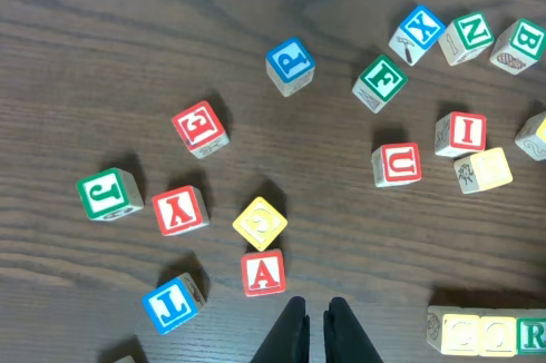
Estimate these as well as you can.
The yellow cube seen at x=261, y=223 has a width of 3.0 cm.
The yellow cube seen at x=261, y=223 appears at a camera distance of 26.7 cm.
